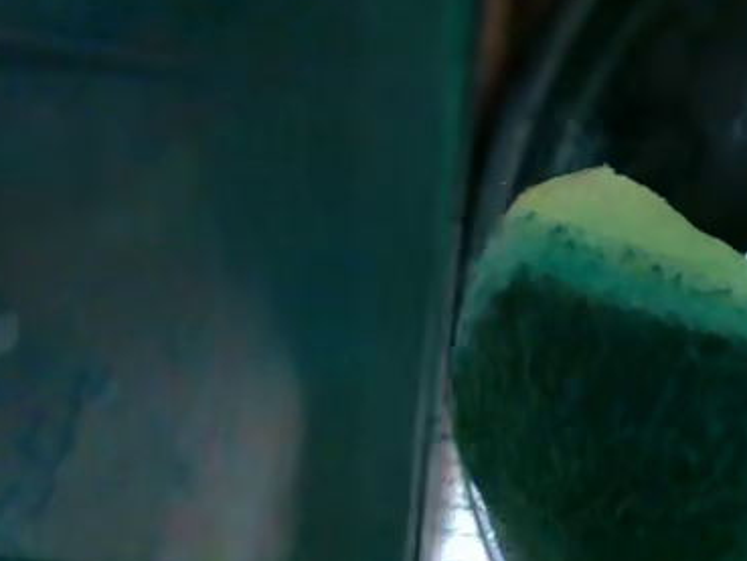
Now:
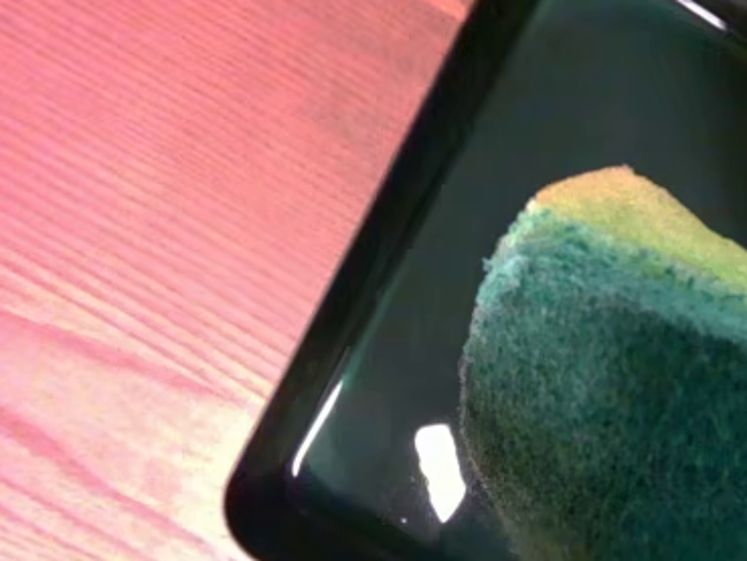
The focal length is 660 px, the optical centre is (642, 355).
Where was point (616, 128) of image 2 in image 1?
out of view
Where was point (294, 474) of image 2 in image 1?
out of view
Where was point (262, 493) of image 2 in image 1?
out of view
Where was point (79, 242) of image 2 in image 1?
out of view
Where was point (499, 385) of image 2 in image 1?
on the gripper
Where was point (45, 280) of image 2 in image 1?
out of view
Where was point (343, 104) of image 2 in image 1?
out of view
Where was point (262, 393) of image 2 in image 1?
out of view
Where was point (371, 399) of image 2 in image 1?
out of view
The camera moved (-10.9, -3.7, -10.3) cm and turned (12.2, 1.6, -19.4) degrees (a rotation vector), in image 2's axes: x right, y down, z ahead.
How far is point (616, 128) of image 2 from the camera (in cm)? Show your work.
In image 1: out of view, so can't triangulate
Depth ≈ 25.8 cm
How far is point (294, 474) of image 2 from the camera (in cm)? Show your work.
In image 1: out of view, so can't triangulate
Depth ≈ 27.4 cm
